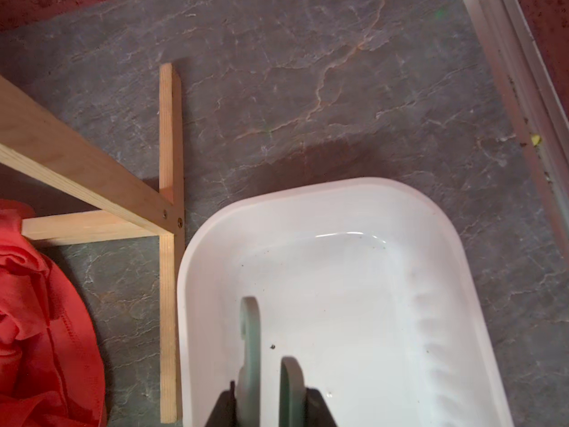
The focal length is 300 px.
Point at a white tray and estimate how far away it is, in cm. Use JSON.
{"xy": [345, 256], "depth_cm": 23.1}
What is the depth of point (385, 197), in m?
0.182
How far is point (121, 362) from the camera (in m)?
0.246
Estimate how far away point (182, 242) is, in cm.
24.8
